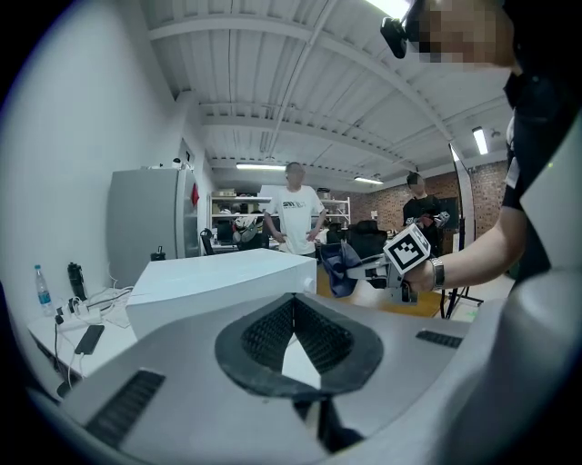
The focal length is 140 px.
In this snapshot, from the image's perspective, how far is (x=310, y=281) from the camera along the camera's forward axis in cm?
38.8

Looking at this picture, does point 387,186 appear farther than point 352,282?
Yes

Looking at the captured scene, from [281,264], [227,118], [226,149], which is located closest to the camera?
[281,264]

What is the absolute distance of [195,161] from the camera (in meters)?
1.66

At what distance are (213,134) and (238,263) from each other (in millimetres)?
2979

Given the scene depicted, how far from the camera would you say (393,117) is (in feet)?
5.35

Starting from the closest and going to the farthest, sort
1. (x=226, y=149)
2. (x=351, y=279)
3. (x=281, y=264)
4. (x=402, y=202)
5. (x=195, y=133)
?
(x=351, y=279) < (x=281, y=264) < (x=195, y=133) < (x=226, y=149) < (x=402, y=202)

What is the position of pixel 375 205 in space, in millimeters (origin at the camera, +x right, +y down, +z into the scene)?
(3205, -845, 4785)

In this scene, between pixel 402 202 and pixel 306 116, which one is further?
pixel 402 202

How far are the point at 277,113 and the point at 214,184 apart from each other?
2.74 m

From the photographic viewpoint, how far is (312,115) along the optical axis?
1.90m

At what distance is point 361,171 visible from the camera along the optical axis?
4.08 m

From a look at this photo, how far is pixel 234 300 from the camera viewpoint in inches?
9.40

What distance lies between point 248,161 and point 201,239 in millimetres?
2406

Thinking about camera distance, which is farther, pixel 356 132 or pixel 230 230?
pixel 230 230

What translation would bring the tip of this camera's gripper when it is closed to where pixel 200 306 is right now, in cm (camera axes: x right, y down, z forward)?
(-16.6, 8.4, 8.3)

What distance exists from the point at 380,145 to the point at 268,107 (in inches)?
100.52

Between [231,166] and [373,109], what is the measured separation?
3384 millimetres

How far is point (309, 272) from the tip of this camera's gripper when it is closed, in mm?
309

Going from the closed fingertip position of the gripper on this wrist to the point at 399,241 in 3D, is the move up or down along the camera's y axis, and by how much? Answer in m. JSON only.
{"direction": "up", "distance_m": 0.028}

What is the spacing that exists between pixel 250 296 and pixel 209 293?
0.283 feet

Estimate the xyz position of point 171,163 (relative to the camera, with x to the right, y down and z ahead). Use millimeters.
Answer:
(-1269, -674, 1096)

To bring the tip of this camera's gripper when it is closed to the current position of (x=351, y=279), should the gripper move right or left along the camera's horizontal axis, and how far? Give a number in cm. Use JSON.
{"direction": "right", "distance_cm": 14.4}

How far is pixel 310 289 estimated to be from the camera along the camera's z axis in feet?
1.27

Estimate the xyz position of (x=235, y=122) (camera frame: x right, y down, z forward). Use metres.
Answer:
(-0.893, -1.694, 1.792)

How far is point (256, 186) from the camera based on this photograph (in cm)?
412.7

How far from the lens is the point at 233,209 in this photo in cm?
364.9
